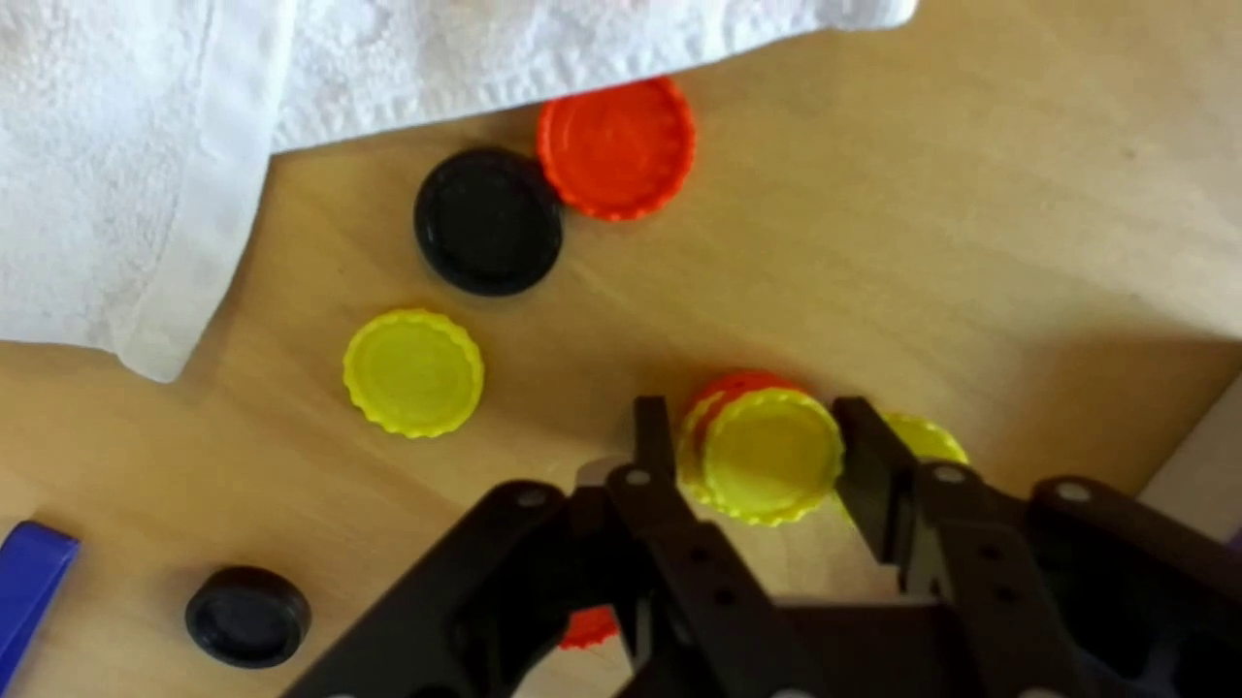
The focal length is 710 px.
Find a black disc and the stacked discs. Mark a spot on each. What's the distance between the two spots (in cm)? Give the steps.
Black disc: at (489, 220), depth ≈ 15.0 cm
Stacked discs: at (744, 381), depth ≈ 16.3 cm
Difference across the image ≈ 6.6 cm
Depth difference = 16.3 − 15.0 = 1.3 cm
Distance = √(difference across the image² + depth difference²) = √(6.6² + 1.3²) = 6.7 cm
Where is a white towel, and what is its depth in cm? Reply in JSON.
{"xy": [147, 174], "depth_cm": 14.2}
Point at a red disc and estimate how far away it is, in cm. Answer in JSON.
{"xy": [615, 147], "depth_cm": 14.4}
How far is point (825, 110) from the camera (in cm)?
14.5
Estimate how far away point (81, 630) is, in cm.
20.6
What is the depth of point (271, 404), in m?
0.175
